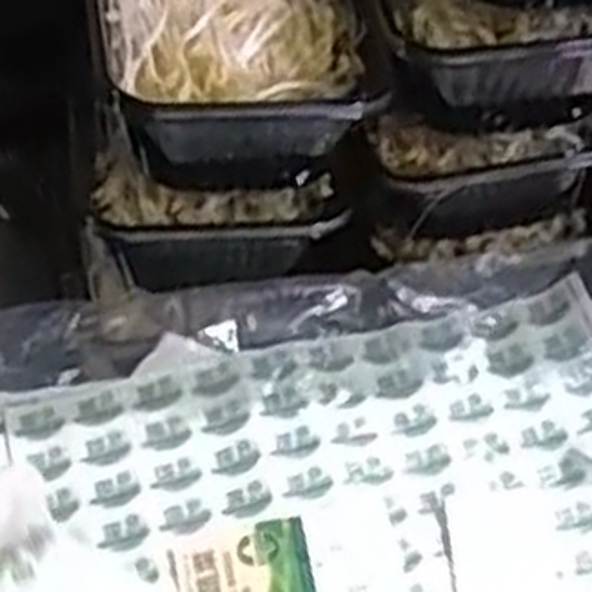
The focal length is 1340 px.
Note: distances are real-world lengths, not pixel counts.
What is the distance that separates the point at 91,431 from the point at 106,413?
1.1cm

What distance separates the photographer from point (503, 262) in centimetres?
64.4

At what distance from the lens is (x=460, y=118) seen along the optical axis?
0.585 m

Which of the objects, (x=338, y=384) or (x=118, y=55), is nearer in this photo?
(x=118, y=55)

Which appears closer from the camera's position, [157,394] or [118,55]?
[118,55]

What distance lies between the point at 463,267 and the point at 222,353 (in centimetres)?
12.4

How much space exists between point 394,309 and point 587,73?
139 millimetres

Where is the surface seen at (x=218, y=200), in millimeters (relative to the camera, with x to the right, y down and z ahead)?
(-34, -42, 586)

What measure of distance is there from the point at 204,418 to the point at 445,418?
108mm

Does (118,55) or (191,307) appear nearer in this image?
(118,55)

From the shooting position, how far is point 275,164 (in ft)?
1.901

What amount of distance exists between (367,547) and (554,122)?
204mm

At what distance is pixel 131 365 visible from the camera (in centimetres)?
60.9

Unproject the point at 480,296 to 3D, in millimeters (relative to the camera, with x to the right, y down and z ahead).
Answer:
(87, 0, 635)

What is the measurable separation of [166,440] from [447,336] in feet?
0.456

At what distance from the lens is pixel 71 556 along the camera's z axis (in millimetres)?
355

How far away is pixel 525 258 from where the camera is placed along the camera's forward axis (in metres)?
0.645

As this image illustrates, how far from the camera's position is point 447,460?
58.6 cm

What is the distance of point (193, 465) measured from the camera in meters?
0.585

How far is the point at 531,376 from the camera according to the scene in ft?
2.011

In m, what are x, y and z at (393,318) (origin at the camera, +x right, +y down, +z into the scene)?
(0.046, 0.011, 0.633)
